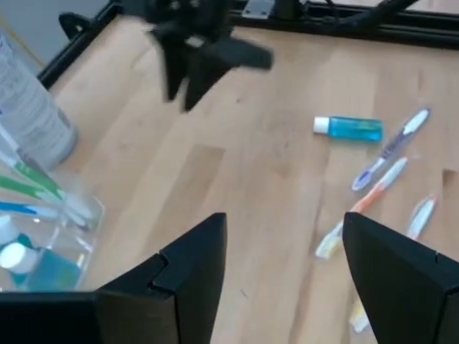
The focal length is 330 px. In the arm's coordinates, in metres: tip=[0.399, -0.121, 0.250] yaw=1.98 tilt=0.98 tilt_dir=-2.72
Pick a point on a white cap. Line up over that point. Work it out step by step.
White cap: pixel (17, 257)
Spot straight below the gripper: (271, 341)
Error right in the picture ≈ -0.227 m
Error up in the picture ≈ 0.057 m
Picture right, in the arm's axes = (cos(yaw), sin(yaw)) = (cos(1.98), sin(1.98)) = (-0.398, 0.917)
Picture up, in the arm's axes = (-sin(yaw), cos(yaw)) = (-0.917, -0.398)
Move = error right · picture right + error up · picture up = -0.227 · (-0.398, 0.917) + 0.057 · (-0.917, -0.398) = (0.038, -0.231) m
Target = tip + move = (0.399, -0.121) + (0.038, -0.231) = (0.437, -0.352) m
Distance to move = √(0.038² + (-0.231)²) = 0.234 m
Lined up to begin with (within 0.02 m)? 0.234 ≥ 0.02, so no
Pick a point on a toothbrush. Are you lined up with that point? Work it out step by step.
Toothbrush: pixel (329, 244)
Spot straight below the gripper: (271, 341)
Error right in the picture ≈ 0.066 m
Error up in the picture ≈ 0.094 m
Picture right, in the arm's axes = (cos(yaw), sin(yaw)) = (cos(1.98), sin(1.98)) = (-0.398, 0.917)
Picture up, in the arm's axes = (-sin(yaw), cos(yaw)) = (-0.917, -0.398)
Move = error right · picture right + error up · picture up = 0.066 · (-0.398, 0.917) + 0.094 · (-0.917, -0.398) = (-0.112, 0.023) m
Target = tip + move = (0.399, -0.121) + (-0.112, 0.023) = (0.287, -0.098) m
Distance to move = √((-0.112)² + 0.023²) = 0.114 m
Lined up (within 0.02 m)? 0.114 ≥ 0.02, so no
